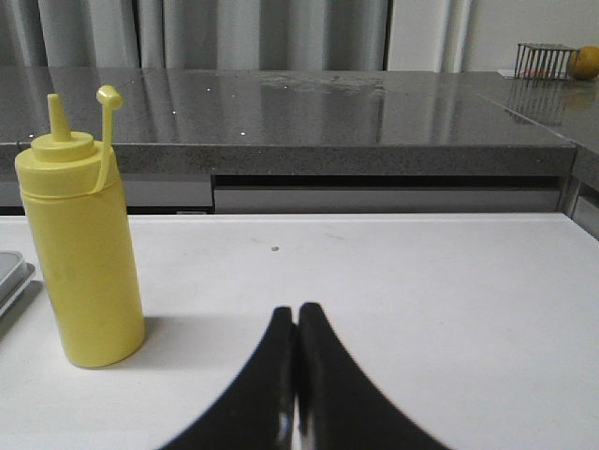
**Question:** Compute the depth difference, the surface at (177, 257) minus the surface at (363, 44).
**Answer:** approx. -612 millimetres

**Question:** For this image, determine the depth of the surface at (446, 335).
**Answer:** approx. 396 millimetres

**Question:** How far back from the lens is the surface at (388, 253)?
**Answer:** approx. 520 millimetres

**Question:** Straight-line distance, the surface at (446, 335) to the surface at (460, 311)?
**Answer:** approx. 40 millimetres

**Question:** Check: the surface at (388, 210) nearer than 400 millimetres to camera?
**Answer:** no

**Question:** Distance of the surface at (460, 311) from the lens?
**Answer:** approx. 426 millimetres

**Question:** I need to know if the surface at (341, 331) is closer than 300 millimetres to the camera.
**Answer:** no

